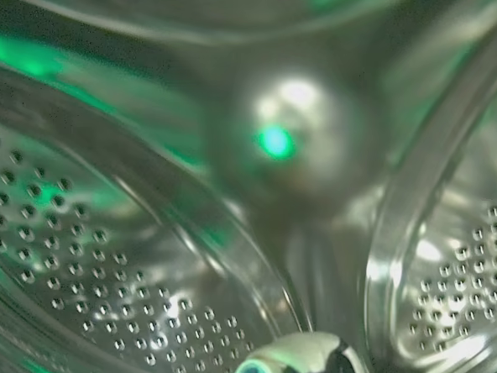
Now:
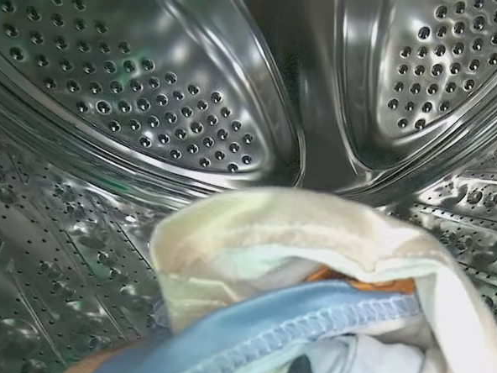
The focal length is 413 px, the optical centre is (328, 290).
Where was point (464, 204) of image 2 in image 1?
out of view
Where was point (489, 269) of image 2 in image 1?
out of view
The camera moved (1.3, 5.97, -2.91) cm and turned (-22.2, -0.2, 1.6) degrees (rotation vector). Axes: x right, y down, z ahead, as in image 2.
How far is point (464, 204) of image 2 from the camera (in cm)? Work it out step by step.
In image 1: out of view, so can't triangulate
Depth by eye ~ 36.4 cm
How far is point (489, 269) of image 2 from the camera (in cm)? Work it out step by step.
In image 1: out of view, so can't triangulate
Depth by eye ~ 33.1 cm
